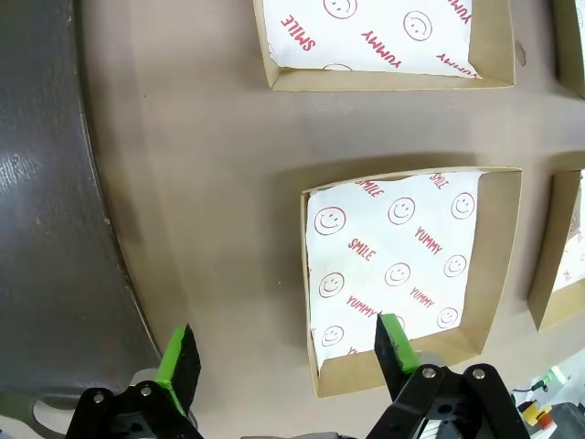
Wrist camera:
1. How far away does the spot at pixel x=403, y=343 sit from the point where this was shot, in centimetres? Tell me briefly.
From the lens, the spot at pixel x=403, y=343 is about 11.3 centimeters away.
2. Distance of the brown tray seen at x=46, y=183 from the lens, in centimetres? Tell me briefly.
From the lens, the brown tray seen at x=46, y=183 is about 15.2 centimeters away.
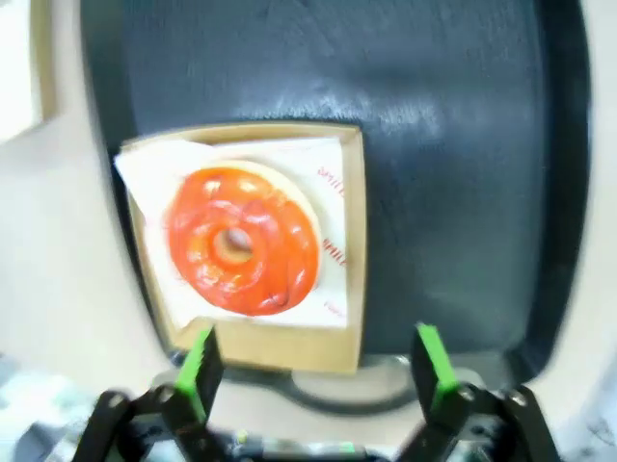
3. How far away does the box seen at x=352, y=241 sit from the point where this was shot, in centimetres? Tell me briefly.
From the lens, the box seen at x=352, y=241 is about 17.7 centimeters away.
4. Distance of the spot at pixel x=567, y=346 from the lens, in centimetres? Tell me briefly.
From the lens, the spot at pixel x=567, y=346 is about 21.2 centimeters away.
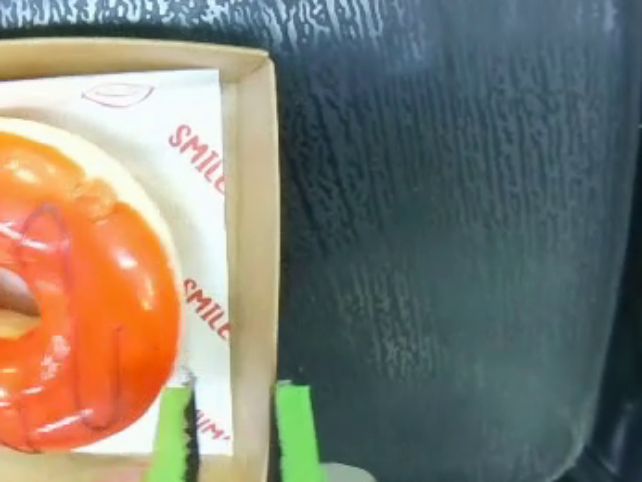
5. How far away does the spot at pixel x=459, y=225 sit from the point where this was shot, in centimetres? Tell me briefly.
From the lens, the spot at pixel x=459, y=225 is about 19.0 centimeters away.
6. Distance of the spot at pixel x=256, y=254 from the lens, in centimetres? Tell me briefly.
From the lens, the spot at pixel x=256, y=254 is about 16.7 centimeters away.
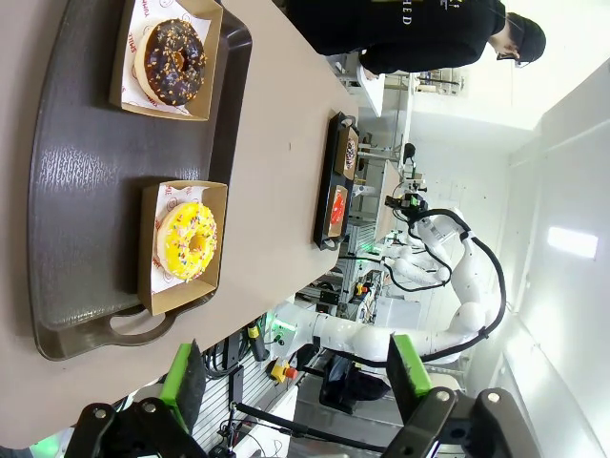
7. How far away does the yellow donut seen at x=187, y=241 sit from the point where this was shot, in centimetres? Tell me briefly.
From the lens, the yellow donut seen at x=187, y=241 is about 38.0 centimeters away.
8. Distance of the spot at pixel x=310, y=245 from the lens, in centimetres? Tell me briefly.
From the lens, the spot at pixel x=310, y=245 is about 92.4 centimeters away.
